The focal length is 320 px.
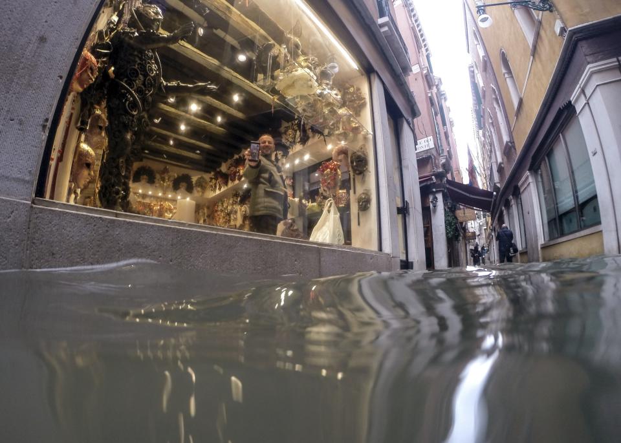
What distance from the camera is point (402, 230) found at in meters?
6.00

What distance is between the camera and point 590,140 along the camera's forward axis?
5.60 meters

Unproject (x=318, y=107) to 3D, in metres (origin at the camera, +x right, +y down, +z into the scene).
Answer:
(0.11, -1.60, 4.44)

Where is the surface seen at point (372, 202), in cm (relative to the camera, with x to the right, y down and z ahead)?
(98, -29, 496)

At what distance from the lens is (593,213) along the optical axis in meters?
6.32

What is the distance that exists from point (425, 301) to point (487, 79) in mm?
16732

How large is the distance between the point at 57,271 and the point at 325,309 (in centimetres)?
131

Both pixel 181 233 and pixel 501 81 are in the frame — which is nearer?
pixel 181 233

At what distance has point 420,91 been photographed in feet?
51.8

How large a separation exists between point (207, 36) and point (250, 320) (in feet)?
9.97

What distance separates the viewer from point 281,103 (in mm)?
3863

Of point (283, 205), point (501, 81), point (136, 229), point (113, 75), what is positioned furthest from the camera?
point (501, 81)

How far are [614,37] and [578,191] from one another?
299cm

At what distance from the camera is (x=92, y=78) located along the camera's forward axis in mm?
2209

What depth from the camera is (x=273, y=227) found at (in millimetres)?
3318

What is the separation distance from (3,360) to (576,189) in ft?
29.8

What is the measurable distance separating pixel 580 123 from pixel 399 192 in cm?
353

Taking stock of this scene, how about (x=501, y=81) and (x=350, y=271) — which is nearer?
(x=350, y=271)

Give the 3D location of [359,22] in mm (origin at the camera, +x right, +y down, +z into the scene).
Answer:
(739, -2976, 4746)

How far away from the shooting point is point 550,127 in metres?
7.37

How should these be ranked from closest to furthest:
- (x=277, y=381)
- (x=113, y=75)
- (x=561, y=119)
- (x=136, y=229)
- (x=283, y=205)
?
(x=277, y=381) < (x=136, y=229) < (x=113, y=75) < (x=283, y=205) < (x=561, y=119)

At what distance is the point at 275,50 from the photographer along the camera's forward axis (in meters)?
3.87

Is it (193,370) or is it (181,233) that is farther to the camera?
(181,233)
